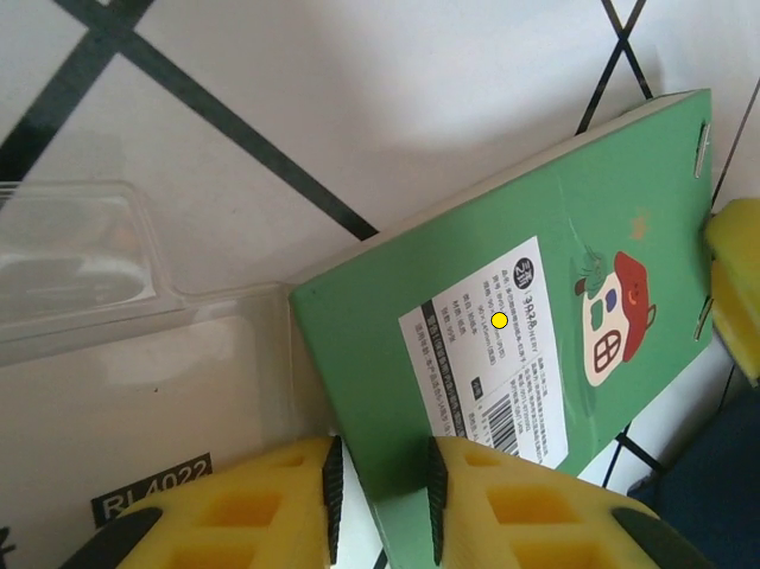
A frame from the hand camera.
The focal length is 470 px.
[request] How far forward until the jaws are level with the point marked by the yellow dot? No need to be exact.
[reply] ~17 mm
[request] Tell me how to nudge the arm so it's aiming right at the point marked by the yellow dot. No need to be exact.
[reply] right: 24 mm, up: 22 mm
